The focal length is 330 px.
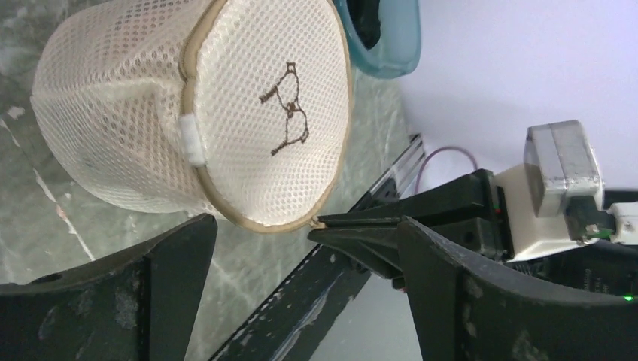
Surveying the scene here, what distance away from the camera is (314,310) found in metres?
0.433

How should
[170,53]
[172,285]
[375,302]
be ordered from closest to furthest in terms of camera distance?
[172,285] < [170,53] < [375,302]

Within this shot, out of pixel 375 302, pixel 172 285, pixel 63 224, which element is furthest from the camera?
pixel 375 302

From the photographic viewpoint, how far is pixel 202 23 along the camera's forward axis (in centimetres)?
14.3

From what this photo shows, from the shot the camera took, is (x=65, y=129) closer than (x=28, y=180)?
Yes

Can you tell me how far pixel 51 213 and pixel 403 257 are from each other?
233 mm

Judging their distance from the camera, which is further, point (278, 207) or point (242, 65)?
point (278, 207)

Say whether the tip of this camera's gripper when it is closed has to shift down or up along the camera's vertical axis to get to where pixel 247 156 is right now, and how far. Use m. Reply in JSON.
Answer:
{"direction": "up", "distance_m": 0.032}

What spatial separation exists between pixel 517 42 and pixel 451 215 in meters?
0.514

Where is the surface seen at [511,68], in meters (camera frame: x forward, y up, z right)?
(0.584, 0.208, 0.352)

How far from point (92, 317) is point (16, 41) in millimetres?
233

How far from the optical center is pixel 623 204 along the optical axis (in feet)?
0.511

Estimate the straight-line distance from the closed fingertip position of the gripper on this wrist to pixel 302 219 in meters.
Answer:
0.075

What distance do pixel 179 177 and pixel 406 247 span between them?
0.373 ft

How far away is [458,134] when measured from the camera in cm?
69.5

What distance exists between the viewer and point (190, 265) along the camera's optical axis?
4.77 inches

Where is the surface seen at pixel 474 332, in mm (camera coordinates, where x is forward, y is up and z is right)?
(76, -35, 37)

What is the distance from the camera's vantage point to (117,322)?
77mm

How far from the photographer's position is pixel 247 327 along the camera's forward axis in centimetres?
34.7

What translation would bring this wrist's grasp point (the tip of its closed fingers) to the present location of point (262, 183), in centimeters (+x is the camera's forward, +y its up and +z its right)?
(4.0, 1.7, -2.6)

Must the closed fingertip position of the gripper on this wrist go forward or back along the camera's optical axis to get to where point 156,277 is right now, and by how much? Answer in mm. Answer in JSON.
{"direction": "back", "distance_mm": 54}

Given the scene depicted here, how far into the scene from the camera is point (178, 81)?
14.3cm

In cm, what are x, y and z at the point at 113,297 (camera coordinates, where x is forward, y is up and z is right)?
(7.6, -2.7, -4.8)

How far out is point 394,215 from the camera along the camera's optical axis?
0.228 m

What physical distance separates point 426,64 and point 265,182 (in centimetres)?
59.0

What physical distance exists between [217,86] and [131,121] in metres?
0.045
